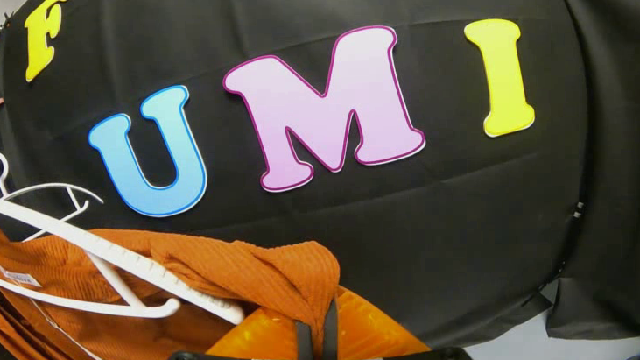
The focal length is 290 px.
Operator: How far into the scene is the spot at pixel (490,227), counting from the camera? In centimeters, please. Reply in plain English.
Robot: The distance between the lens and the spot at pixel (490,227) is 61.7 cm.
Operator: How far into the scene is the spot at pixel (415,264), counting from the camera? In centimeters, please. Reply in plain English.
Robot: The distance between the lens and the spot at pixel (415,264) is 64.9 cm.
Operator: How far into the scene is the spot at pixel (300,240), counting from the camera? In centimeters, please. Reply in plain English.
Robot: The distance between the lens and the spot at pixel (300,240) is 61.5 cm.
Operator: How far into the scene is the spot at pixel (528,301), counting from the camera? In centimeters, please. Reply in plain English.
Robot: The distance between the lens and the spot at pixel (528,301) is 89.6 cm.
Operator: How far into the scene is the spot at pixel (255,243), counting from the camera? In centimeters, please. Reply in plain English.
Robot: The distance between the lens and the spot at pixel (255,243) is 62.0 cm.
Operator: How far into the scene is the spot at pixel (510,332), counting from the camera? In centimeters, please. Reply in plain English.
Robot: The distance between the lens and the spot at pixel (510,332) is 87.6 cm.
